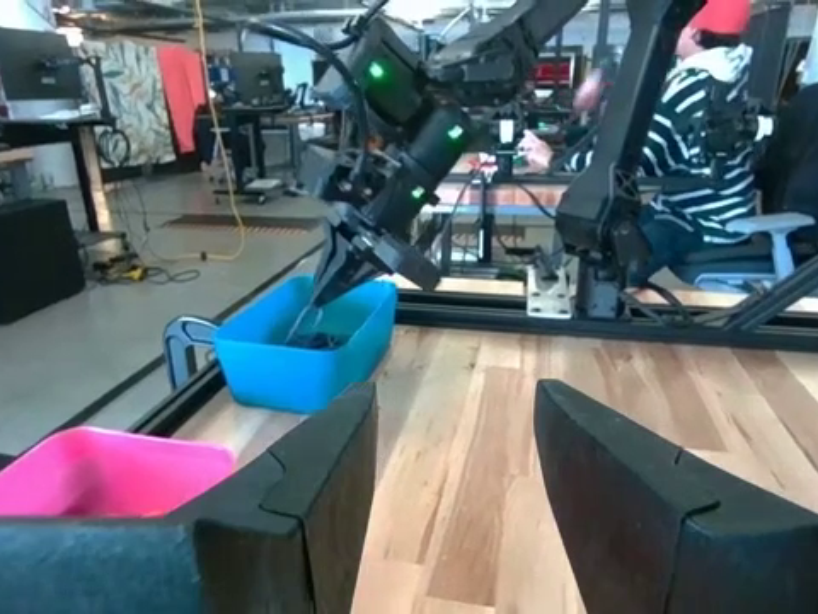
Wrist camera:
Operator: If this photo were rotated 90 degrees counterclockwise, would the blue basket located at <285, 377> end up nearer the bottom or top?
Robot: Bottom
Operator: If air were blown at the blue basket located at <285, 377> from the photo's middle outward, which way would the blue basket located at <285, 377> be pushed, left or right?
Robot: Left
